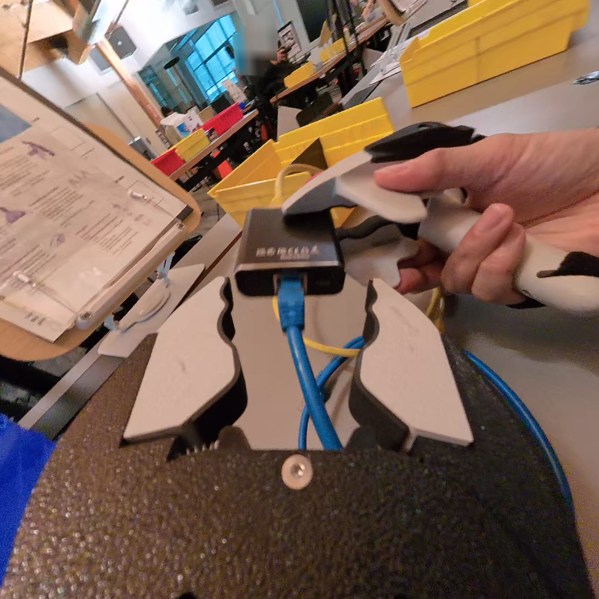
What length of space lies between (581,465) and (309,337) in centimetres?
20.4

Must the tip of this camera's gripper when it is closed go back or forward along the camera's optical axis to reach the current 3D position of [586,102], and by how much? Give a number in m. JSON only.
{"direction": "forward", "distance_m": 0.180}

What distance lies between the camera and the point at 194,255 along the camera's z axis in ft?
2.001

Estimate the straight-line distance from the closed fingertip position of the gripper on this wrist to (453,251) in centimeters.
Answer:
9.3

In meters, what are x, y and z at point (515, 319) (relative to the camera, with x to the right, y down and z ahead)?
(0.167, 0.016, 0.193)

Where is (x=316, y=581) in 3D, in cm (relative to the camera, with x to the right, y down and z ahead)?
(0.3, 4.2, 3.7)

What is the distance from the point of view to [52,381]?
64.3cm

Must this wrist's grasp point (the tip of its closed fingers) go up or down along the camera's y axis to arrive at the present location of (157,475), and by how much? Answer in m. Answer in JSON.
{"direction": "down", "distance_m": 0.045}

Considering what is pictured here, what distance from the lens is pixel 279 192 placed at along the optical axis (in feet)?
0.697

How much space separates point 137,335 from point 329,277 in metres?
0.459

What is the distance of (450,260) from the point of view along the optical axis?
14.2 centimetres

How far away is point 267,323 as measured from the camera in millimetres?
322

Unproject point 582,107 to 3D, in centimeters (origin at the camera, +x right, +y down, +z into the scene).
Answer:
(36.3, -24.6, 32.2)

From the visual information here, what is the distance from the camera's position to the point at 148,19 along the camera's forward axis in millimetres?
4971

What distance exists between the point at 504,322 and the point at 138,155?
56.7cm

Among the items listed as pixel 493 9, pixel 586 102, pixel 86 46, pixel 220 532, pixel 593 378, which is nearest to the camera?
pixel 220 532

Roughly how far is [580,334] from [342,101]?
1.205m

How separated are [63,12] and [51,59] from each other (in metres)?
0.980

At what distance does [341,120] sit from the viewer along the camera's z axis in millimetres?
453

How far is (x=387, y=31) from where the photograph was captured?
3688mm

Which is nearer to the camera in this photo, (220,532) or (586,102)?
(220,532)

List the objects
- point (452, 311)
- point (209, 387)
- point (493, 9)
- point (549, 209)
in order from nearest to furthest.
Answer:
1. point (209, 387)
2. point (549, 209)
3. point (452, 311)
4. point (493, 9)

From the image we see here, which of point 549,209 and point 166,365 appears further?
point 549,209

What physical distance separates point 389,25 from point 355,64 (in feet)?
4.327

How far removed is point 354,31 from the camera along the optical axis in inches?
77.49

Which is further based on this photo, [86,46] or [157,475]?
[86,46]

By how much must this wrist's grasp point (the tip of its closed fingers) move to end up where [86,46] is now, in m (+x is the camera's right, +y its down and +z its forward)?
(-3.932, -4.660, 4.505)
